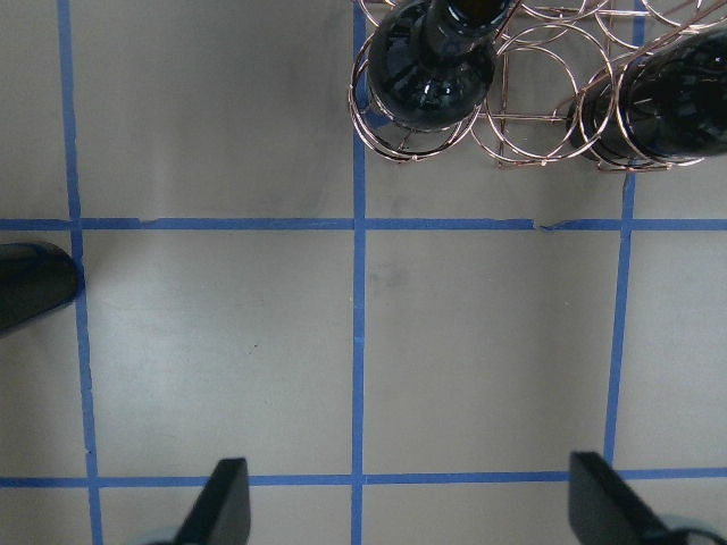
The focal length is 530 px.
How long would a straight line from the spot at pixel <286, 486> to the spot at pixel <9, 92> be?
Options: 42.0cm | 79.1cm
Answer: 42.0cm
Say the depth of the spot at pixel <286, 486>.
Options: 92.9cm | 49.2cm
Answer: 49.2cm
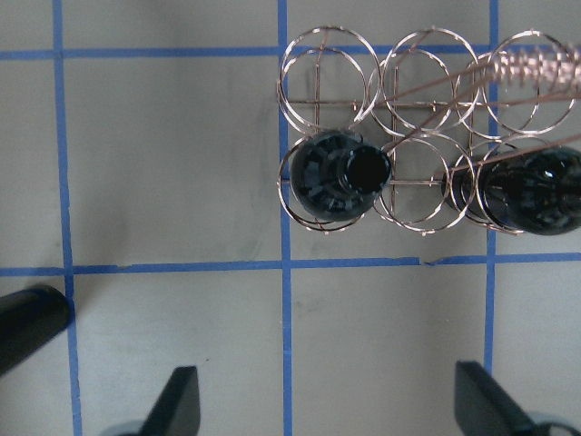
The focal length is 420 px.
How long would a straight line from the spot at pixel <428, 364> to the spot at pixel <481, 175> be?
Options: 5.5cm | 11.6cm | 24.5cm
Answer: 24.5cm
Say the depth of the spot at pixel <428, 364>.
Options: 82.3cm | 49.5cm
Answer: 49.5cm
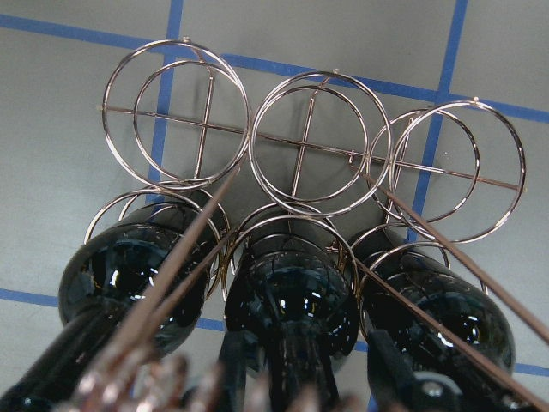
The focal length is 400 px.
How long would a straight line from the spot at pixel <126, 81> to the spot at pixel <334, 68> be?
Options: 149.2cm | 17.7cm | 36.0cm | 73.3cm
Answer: 17.7cm
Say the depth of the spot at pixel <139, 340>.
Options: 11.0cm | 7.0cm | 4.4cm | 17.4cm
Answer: 17.4cm
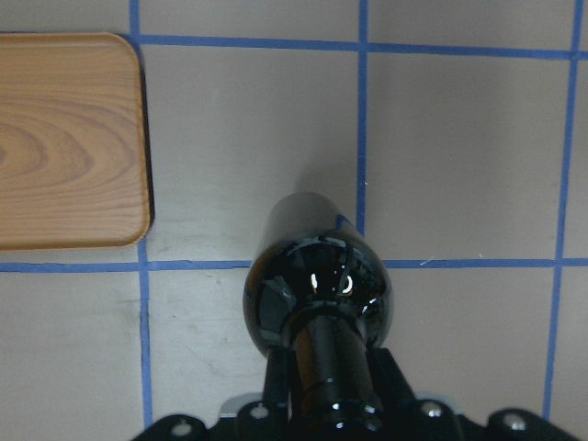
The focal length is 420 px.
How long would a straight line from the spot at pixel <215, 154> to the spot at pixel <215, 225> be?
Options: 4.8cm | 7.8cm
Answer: 7.8cm
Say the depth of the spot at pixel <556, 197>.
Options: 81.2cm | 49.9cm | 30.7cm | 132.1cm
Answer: 49.9cm
